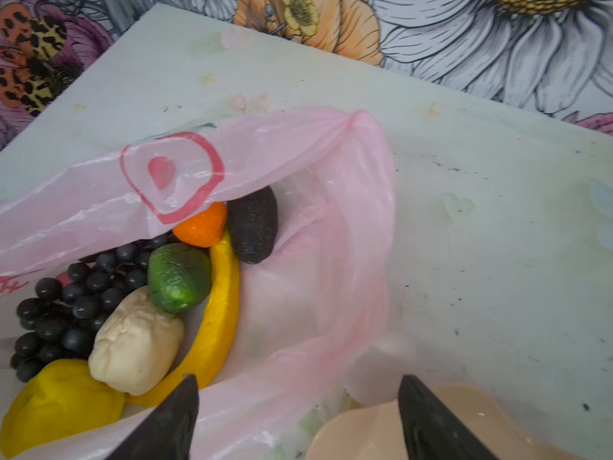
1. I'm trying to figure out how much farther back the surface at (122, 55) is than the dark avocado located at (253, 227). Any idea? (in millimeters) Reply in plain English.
About 182 mm.
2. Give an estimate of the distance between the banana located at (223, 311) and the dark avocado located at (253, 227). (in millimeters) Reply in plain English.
~79 mm
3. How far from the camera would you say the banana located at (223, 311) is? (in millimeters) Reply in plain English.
Depth: 233 mm.
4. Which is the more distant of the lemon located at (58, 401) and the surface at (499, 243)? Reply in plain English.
The surface at (499, 243) is farther.
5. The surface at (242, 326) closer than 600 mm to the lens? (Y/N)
Y
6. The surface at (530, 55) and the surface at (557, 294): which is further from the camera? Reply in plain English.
It's the surface at (530, 55).
